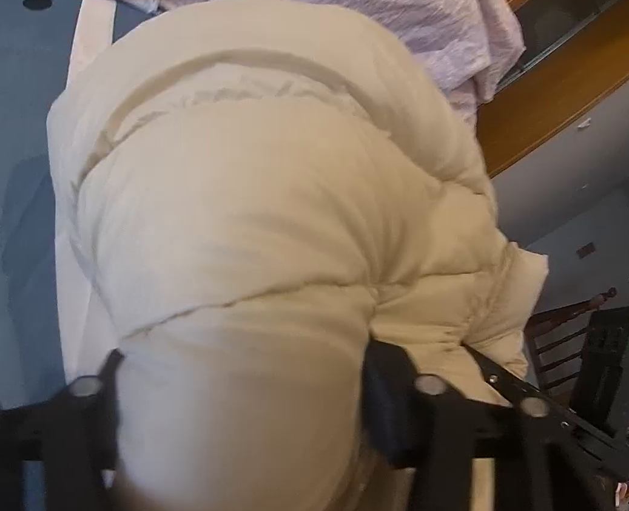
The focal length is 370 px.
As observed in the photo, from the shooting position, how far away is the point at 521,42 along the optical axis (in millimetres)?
515

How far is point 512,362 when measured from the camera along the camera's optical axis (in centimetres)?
23.2

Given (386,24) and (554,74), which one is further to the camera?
(554,74)

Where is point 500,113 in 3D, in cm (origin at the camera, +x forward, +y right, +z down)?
(141.5, 84.3, -59.1)

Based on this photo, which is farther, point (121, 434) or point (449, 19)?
point (449, 19)

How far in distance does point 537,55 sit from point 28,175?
69.77 inches

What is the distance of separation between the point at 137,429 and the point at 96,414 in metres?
0.01

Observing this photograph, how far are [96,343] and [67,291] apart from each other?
0.96 inches

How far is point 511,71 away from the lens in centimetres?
131.4

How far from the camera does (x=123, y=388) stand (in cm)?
7.6

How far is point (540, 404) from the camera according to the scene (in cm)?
7.3

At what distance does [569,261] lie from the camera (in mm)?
3785

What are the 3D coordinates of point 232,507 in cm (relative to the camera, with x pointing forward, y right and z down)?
(6.5, -1.5, 5.4)

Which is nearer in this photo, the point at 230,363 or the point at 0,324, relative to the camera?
the point at 230,363

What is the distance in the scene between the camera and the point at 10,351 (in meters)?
0.10

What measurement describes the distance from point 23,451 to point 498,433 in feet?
0.36

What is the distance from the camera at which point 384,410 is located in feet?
0.27
